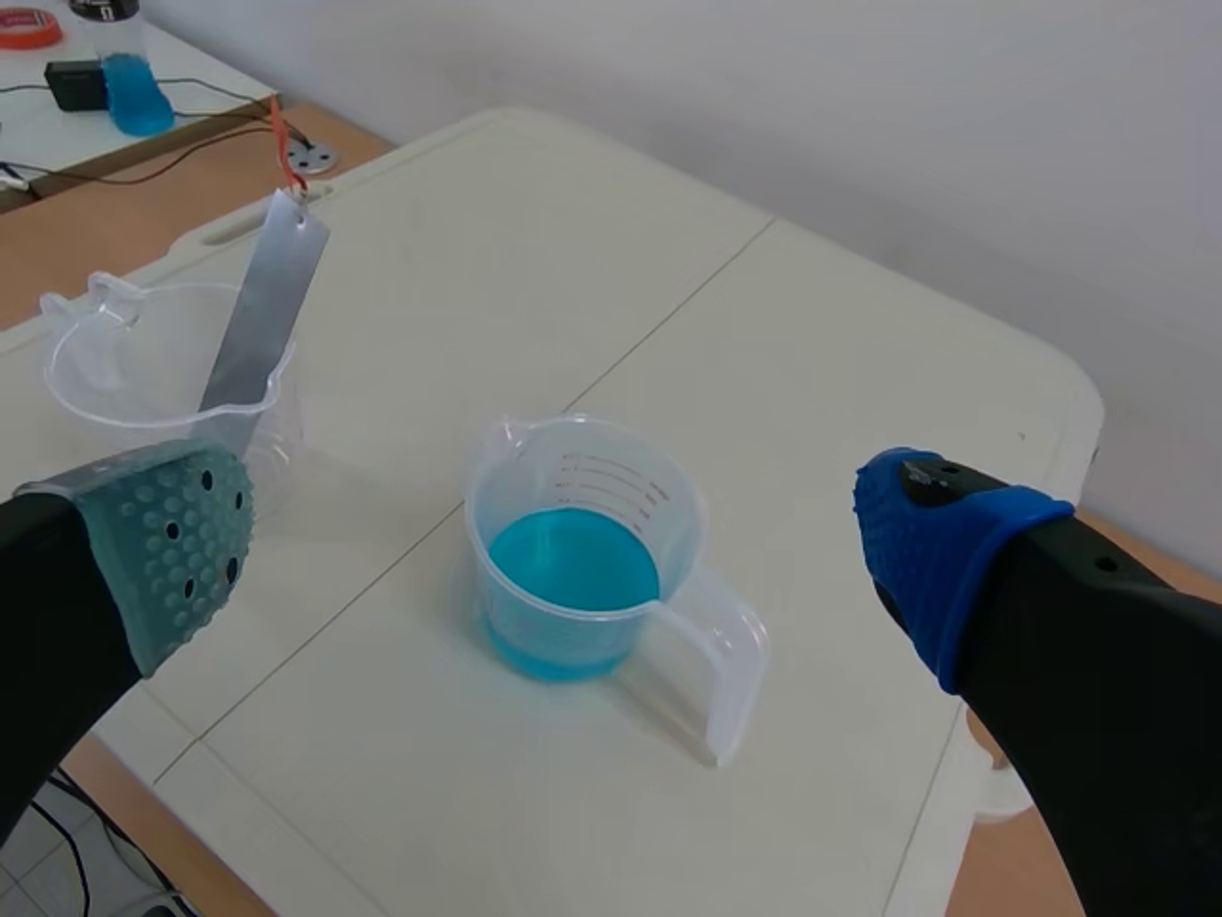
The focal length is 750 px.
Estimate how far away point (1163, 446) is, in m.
0.668
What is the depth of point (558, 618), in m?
0.264
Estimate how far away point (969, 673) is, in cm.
9.1
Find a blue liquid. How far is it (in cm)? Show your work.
Location: (142, 113)
Opposite edges: (110, 102), (157, 86)
Apparent size = √((157 − 110)² + (102 − 86)²) = 50 px
True size ≈ 5.7 cm
Depth = focal length × true size ÷ apparent size = 750 × 5.7 ÷ 50 = 85.5 cm
